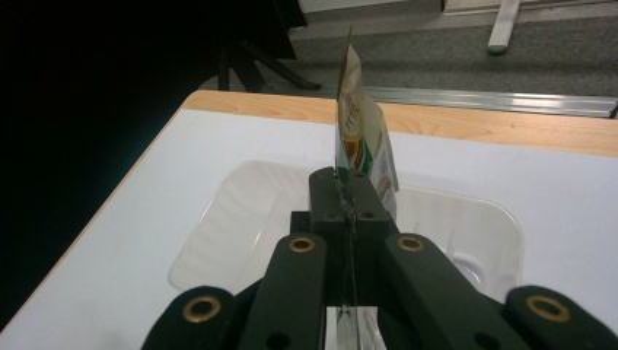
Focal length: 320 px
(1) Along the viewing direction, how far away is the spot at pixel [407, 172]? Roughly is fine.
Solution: 13 inches
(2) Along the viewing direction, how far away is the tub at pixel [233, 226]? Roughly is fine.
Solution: 12 inches
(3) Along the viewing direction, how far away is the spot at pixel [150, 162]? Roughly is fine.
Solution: 20 inches
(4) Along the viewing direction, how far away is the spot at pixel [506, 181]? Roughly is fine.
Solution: 12 inches
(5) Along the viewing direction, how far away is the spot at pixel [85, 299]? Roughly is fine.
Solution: 15 inches
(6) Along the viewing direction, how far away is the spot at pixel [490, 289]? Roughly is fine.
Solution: 10 inches
